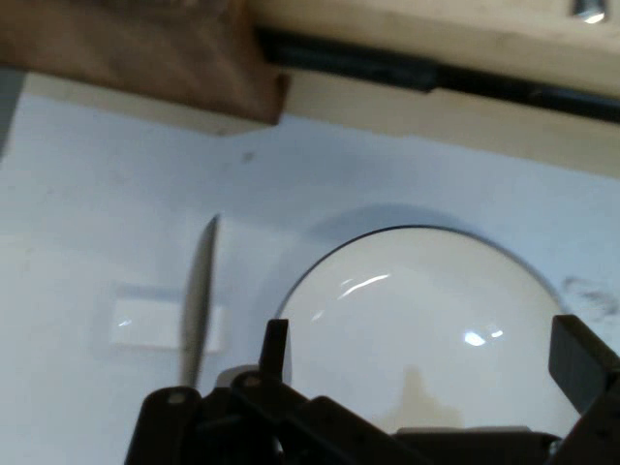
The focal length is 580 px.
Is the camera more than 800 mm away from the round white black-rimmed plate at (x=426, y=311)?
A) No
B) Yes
A)
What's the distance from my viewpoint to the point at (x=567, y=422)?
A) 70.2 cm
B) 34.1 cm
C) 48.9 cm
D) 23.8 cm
B)
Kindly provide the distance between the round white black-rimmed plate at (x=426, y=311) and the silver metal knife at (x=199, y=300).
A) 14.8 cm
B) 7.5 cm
A)
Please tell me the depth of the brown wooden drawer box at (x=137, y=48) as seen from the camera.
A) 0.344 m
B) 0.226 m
A)
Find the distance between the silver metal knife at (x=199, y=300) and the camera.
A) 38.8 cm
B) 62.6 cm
A)
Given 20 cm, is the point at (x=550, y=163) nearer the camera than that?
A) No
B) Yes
A)
